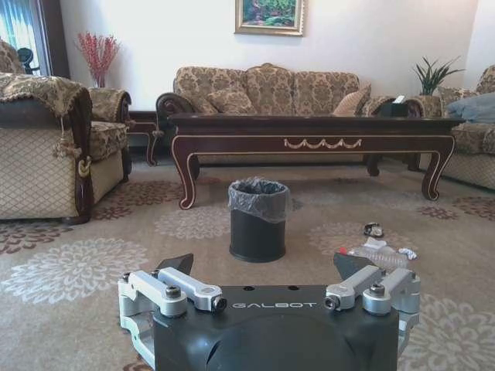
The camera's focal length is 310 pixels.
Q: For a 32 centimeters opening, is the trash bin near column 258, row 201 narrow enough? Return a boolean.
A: True
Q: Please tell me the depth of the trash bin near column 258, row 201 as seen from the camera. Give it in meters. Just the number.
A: 1.059
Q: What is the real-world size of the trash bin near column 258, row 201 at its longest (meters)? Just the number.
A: 0.326
